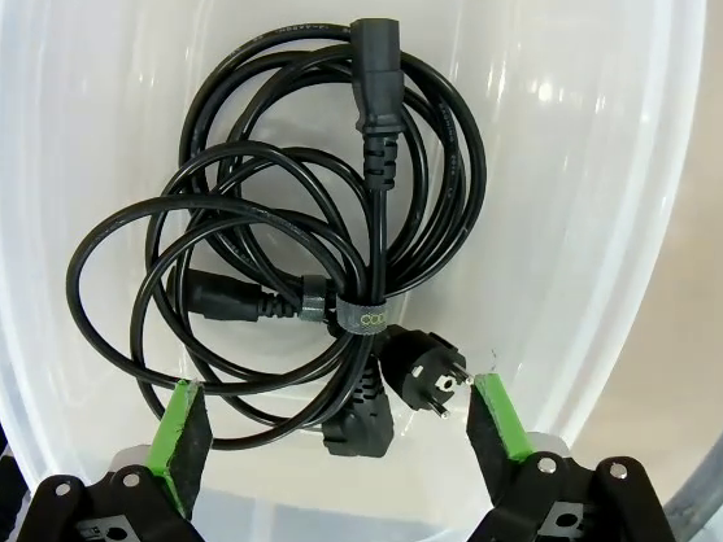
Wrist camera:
Which is closer to where the photo was taken from, point <570, 340> or the round power plug at <425, 372>? round power plug at <425, 372>
is point <7, 56> more distant from the lens than point <715, 479> no
Between point <495, 209> and point <358, 512>, which is at greater depth? point <358, 512>
